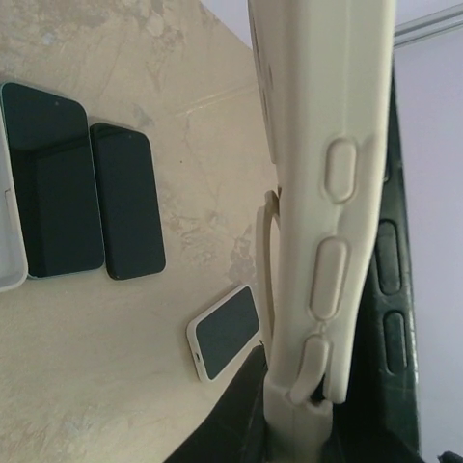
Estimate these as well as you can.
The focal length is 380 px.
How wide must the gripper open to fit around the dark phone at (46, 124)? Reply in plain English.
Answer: 6.5 cm wide.
